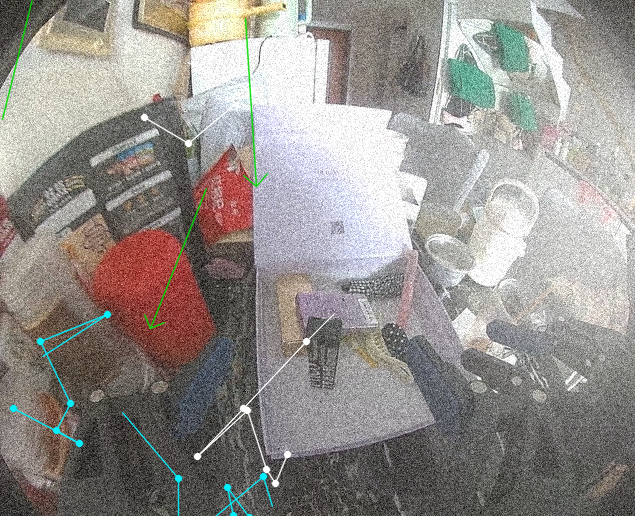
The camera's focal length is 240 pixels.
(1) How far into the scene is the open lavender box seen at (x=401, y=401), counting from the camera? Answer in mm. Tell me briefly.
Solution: Somewhere near 236 mm.
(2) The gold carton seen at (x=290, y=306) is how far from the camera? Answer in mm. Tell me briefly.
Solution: Approximately 282 mm.
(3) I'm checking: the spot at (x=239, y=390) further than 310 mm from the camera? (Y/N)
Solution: N
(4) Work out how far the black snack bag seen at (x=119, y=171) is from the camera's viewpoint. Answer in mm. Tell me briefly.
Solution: About 180 mm from the camera.
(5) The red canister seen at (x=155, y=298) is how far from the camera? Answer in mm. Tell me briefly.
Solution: The red canister seen at (x=155, y=298) sits about 165 mm away.
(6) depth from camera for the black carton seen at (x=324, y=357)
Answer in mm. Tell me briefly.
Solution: Roughly 188 mm from the viewpoint.
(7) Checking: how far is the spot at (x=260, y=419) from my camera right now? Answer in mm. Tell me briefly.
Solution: It's about 219 mm away.
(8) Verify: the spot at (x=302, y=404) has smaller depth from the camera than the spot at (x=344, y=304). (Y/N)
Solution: Y
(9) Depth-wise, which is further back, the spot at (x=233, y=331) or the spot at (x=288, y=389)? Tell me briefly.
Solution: the spot at (x=233, y=331)
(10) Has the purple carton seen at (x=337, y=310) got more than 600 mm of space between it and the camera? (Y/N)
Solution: N
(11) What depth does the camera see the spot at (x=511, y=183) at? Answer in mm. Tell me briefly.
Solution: I'd say 273 mm.
